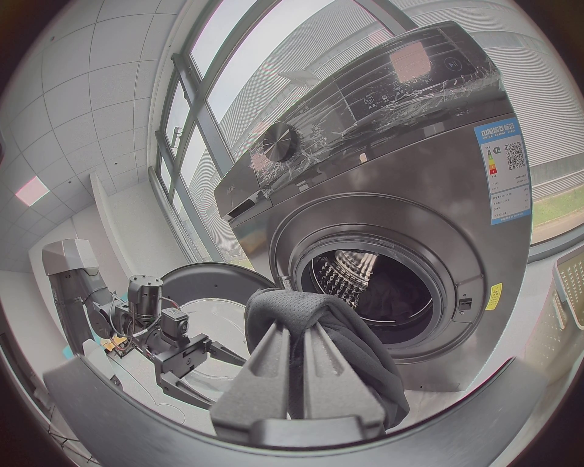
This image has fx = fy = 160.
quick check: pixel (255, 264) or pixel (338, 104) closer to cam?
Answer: pixel (338, 104)
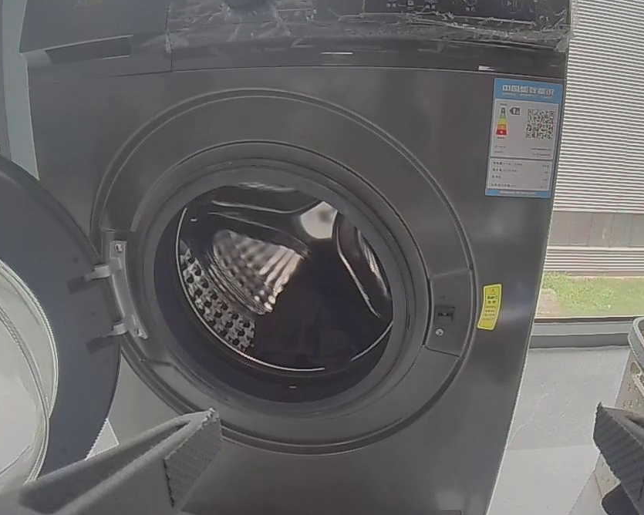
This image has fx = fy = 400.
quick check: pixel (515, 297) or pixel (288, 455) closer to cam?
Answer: pixel (515, 297)
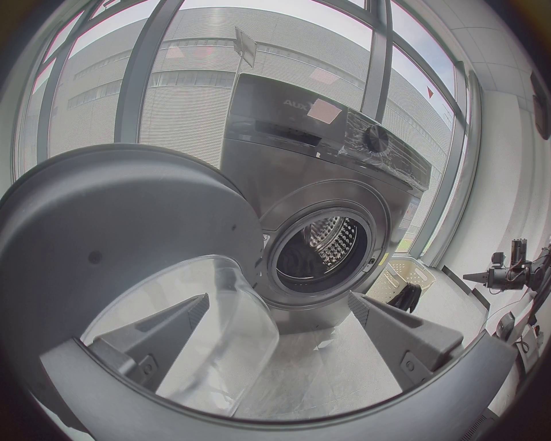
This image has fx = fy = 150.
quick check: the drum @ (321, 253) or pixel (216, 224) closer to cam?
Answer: pixel (216, 224)
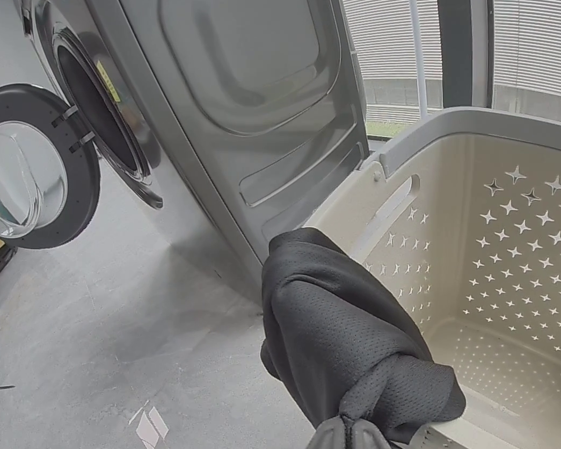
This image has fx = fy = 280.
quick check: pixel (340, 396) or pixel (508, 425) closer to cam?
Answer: pixel (340, 396)
